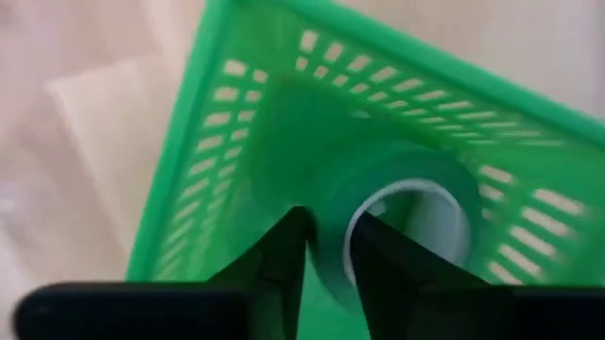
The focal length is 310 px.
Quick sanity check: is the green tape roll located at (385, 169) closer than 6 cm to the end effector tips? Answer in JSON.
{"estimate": true}
